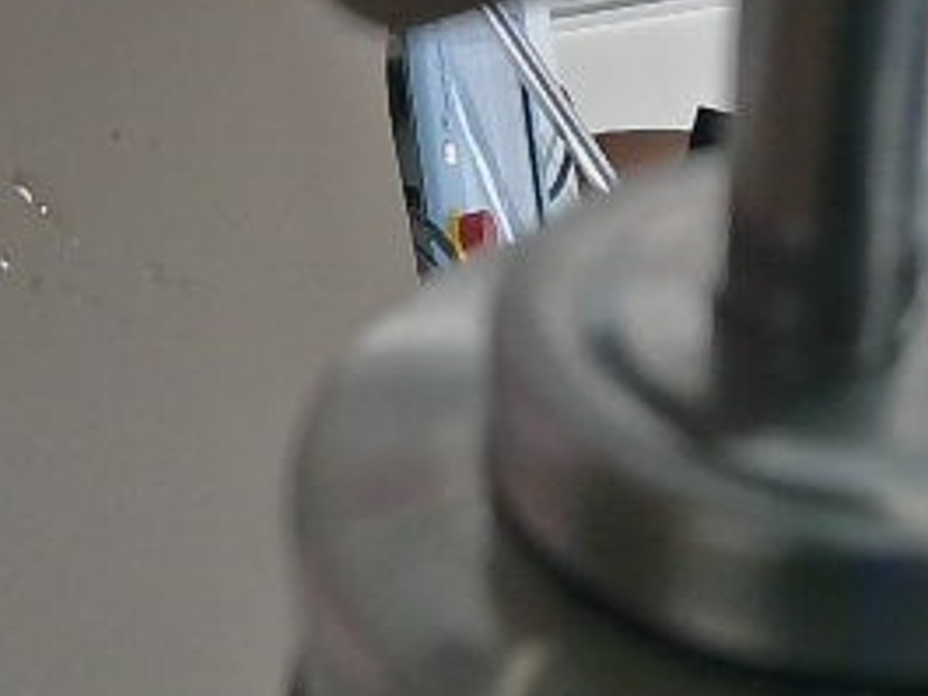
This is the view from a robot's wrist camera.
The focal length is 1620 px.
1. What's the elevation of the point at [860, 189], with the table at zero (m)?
0.239
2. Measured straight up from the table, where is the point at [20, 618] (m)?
0.000
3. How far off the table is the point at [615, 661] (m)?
0.218
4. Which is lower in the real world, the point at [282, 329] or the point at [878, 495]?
point at [282, 329]
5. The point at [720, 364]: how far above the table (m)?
0.227
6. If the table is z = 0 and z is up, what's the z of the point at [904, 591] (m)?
0.238
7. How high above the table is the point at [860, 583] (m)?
0.235
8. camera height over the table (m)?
0.251
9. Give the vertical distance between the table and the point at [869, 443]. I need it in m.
0.237
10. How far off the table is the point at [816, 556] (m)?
0.233
